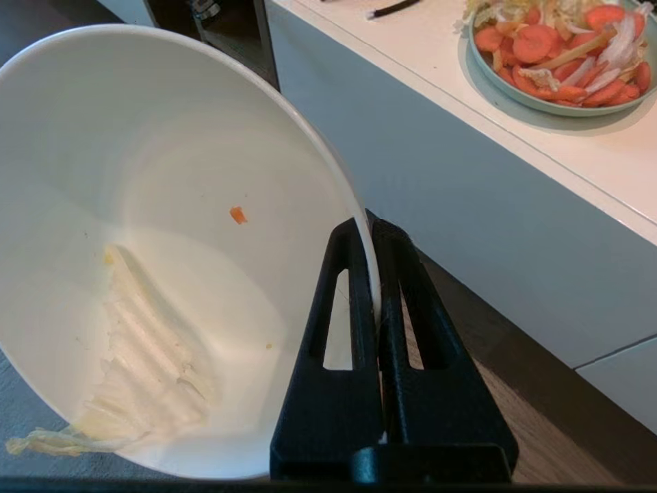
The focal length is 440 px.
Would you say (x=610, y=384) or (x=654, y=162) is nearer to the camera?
(x=654, y=162)

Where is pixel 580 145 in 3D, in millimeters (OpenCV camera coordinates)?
(237, -95, 415)

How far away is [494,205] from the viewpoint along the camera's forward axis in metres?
0.488

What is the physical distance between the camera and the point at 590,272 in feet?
1.471

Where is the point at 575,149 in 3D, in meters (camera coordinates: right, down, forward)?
(0.231, -0.091, 0.412)

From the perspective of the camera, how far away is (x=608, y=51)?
15.98 inches

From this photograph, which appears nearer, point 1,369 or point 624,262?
point 624,262

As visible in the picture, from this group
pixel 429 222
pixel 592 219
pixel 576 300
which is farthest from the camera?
pixel 429 222

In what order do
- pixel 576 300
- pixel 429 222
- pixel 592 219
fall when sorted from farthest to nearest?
pixel 429 222
pixel 576 300
pixel 592 219

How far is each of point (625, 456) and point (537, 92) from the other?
0.587m

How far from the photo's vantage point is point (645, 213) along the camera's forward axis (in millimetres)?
381

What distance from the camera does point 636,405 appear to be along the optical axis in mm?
557

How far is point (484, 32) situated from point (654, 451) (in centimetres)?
66.6

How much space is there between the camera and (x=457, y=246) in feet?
2.006

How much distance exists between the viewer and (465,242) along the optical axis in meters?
0.589

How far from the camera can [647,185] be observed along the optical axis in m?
0.393

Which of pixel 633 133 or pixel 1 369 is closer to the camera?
pixel 633 133

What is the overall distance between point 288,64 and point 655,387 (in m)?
0.605

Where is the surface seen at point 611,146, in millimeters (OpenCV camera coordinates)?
(266, -93, 412)

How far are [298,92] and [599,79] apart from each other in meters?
0.380

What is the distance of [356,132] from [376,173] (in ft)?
0.233

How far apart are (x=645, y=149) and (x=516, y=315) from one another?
291mm

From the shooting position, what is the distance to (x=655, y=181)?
1.296 feet
